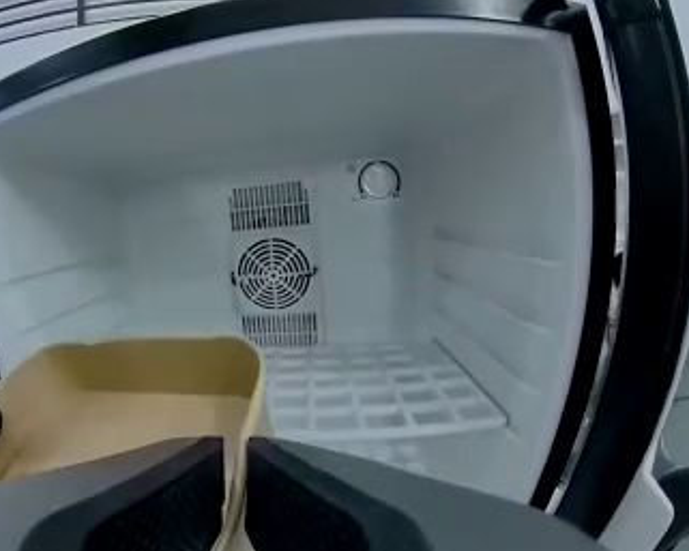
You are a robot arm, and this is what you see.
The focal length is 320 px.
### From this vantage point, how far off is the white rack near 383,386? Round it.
Approx. 11 inches.

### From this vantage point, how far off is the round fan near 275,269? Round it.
Approx. 14 inches.

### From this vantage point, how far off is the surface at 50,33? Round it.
Approx. 58 inches.

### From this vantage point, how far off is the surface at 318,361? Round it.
Approx. 13 inches.

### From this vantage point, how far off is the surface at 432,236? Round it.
Approx. 14 inches.

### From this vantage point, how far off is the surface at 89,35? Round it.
Approx. 65 inches.

